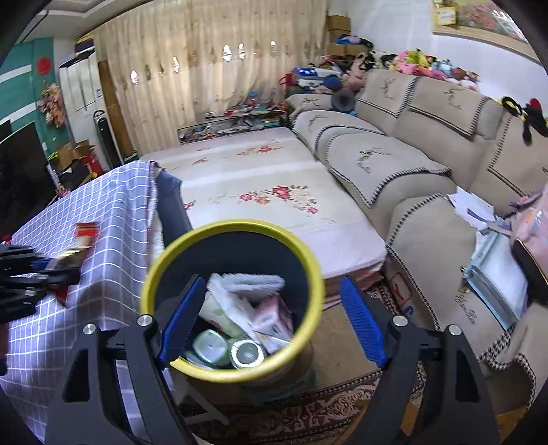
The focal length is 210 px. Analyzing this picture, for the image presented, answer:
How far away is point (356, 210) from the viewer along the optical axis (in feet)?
3.368

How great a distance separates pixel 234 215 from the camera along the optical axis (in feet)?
3.535

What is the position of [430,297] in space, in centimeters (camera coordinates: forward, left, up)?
(50.5, -50.8, -23.7)

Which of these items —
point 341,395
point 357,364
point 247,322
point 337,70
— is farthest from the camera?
point 337,70

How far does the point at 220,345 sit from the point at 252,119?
7.797 feet

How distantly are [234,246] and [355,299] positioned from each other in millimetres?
254

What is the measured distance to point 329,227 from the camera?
3.122 ft

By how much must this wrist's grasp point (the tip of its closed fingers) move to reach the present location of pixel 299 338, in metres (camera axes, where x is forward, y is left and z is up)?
(0.052, -0.025, -0.074)

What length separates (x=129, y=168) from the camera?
384 mm

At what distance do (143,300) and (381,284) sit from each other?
3.263ft

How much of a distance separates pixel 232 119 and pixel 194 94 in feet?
2.203

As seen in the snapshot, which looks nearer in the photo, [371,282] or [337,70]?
[371,282]

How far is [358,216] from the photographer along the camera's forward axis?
0.990m

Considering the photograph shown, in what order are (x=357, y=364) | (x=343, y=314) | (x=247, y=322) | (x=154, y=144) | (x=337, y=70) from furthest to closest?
(x=154, y=144), (x=337, y=70), (x=343, y=314), (x=357, y=364), (x=247, y=322)

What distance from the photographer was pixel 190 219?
1083 mm

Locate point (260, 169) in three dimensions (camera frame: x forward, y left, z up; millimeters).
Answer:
(1444, 80, 380)

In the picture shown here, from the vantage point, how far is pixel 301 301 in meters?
0.260

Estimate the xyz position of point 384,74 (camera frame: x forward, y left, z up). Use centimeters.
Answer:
(125.8, -95.5, 127.5)

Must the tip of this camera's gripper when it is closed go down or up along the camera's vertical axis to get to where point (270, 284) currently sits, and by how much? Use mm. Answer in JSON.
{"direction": "down", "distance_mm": 49}

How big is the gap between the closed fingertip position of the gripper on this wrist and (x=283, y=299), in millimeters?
218

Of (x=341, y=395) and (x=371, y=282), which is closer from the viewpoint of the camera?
(x=341, y=395)

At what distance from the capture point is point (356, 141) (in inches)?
41.24

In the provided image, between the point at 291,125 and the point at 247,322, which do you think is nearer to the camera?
the point at 247,322

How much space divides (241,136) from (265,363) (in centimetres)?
219.3

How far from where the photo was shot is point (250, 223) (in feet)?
1.022

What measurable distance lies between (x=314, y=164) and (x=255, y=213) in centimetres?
65.6

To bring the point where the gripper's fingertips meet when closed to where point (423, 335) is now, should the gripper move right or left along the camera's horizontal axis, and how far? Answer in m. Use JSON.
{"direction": "right", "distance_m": 0.061}
